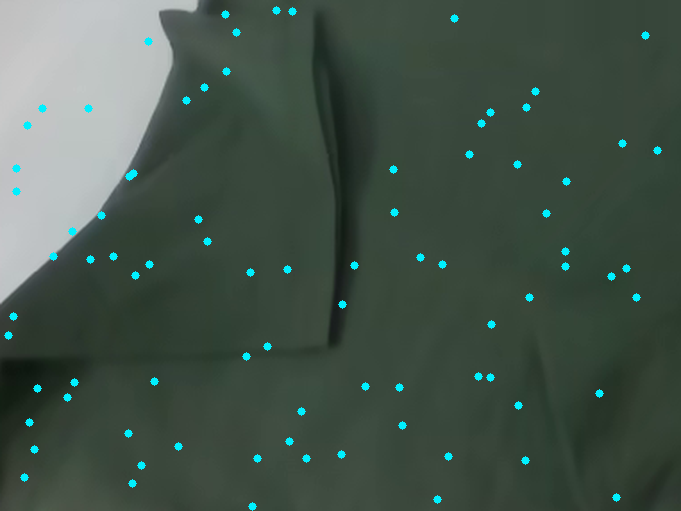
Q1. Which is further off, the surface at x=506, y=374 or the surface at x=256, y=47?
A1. The surface at x=256, y=47

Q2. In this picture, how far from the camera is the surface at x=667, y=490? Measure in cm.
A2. 32.5cm

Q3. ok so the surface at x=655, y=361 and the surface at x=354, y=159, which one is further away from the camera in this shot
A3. The surface at x=354, y=159

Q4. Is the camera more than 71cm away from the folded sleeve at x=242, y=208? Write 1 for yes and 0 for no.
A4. 0

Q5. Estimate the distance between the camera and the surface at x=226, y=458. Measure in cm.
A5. 43.4cm

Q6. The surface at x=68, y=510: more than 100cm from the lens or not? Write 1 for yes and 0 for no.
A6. 0

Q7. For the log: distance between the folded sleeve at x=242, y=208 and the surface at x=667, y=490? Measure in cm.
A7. 23.5cm

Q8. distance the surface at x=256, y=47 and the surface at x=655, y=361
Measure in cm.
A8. 27.0cm

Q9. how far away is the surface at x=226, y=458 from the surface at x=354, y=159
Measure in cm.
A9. 13.5cm

